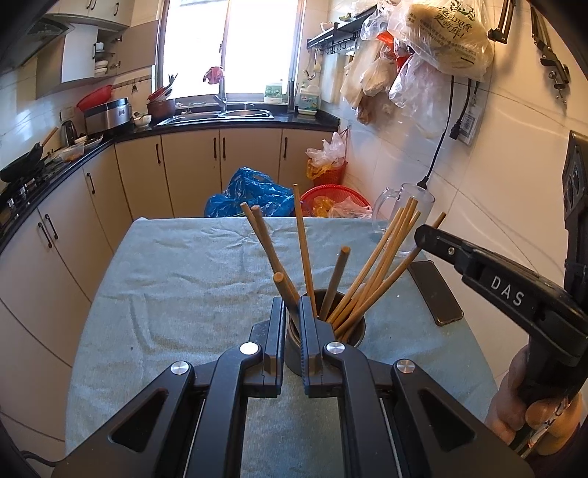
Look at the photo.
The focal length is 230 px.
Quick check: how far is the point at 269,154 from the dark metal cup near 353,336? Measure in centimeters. The estimated distance from the dark metal cup near 353,336 to the point at 269,154 is 126.6 centimetres.
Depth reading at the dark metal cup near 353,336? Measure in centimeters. The estimated depth of the dark metal cup near 353,336 from the camera is 22.6 centimetres.
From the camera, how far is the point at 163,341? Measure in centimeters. The depth of the point at 163,341 is 26.6 centimetres.
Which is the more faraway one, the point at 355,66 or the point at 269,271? Comparing the point at 355,66 with the point at 269,271, the object at greater depth is the point at 355,66.
